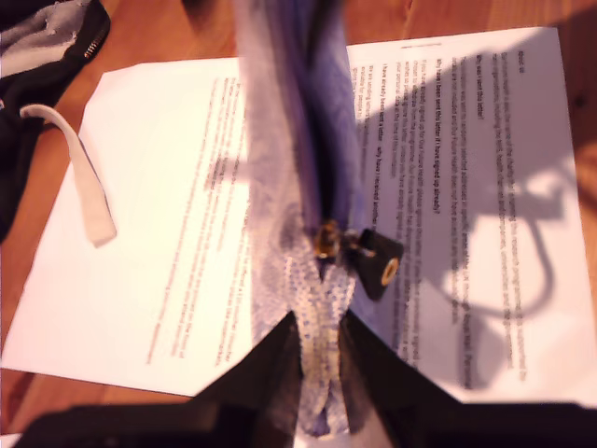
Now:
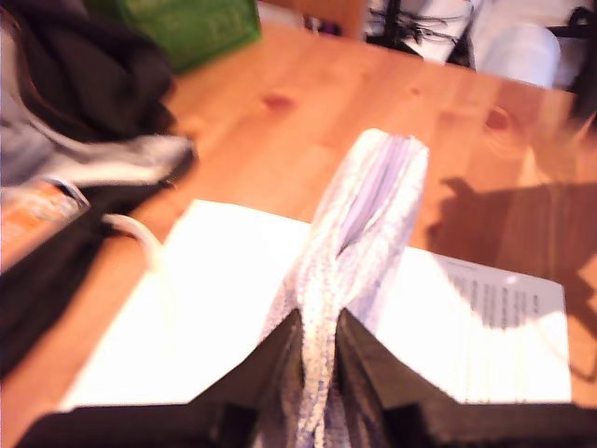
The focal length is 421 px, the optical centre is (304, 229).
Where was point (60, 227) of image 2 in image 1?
out of view
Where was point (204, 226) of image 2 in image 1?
[123, 91]
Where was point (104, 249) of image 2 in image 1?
[31, 146]
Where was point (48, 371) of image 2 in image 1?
out of view
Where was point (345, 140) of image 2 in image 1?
out of view
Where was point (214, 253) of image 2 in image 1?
[136, 117]
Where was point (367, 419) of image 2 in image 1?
on the gripper
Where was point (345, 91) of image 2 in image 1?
out of view
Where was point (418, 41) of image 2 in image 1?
out of view
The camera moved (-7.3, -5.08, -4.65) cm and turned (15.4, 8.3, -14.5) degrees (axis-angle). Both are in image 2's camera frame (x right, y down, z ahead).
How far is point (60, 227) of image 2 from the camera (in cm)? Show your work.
Same point in image 1: out of view, so can't triangulate
Estimated depth ~ 34.1 cm
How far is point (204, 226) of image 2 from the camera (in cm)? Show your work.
Same point in image 1: (123, 91)
Lens distortion: small
With the camera's turn undone = (123, 91) rotated by (-15.4, -8.3, 14.5) degrees = (88, 155)
Shift in x = 88 - 204 = -116 px
Pixels from centre = 88 - 304 = -216 px
Depth = (focal length * move right - pixels from centre * move ahead) / shift = (421 * (-7.3) - (-216) * (-4.65)) / (-116) = (-3073.3 - 1004.4) / (-116) = -4077.7 / (-116) = 35.2 cm
